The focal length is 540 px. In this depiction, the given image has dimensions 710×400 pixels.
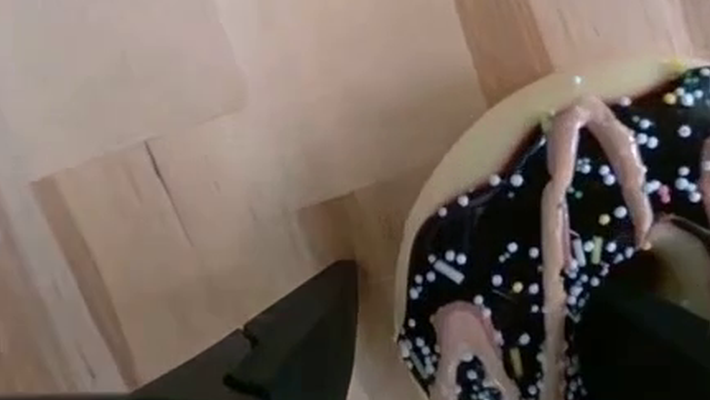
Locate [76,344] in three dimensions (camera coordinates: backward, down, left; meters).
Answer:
(-0.117, 0.030, 0.056)

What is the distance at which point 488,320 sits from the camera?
0.080 m

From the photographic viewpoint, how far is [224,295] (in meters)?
0.114

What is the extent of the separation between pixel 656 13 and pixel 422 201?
6.1 cm

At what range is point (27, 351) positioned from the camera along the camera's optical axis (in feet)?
0.387

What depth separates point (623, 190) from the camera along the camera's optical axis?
7.4 centimetres

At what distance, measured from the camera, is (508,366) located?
0.081 meters

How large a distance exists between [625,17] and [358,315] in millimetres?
80

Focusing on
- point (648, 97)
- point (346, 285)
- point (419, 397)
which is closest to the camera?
point (648, 97)

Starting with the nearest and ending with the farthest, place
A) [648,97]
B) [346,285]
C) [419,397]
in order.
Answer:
[648,97] → [346,285] → [419,397]

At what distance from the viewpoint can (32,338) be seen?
117 mm

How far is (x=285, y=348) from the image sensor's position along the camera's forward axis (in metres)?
0.070

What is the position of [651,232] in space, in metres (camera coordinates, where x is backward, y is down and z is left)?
(-0.076, 0.005, -0.044)

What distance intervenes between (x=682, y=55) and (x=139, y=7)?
0.346 feet

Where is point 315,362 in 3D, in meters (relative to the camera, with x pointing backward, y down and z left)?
(-0.077, 0.023, 0.005)

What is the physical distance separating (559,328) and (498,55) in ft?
0.174

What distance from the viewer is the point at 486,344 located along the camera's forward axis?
0.080 metres

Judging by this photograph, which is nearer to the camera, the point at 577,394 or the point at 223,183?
the point at 577,394

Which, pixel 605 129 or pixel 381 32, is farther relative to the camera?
pixel 381 32

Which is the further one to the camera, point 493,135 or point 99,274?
point 99,274

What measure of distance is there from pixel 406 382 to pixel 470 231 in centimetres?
5.0

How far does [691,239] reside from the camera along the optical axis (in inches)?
2.98
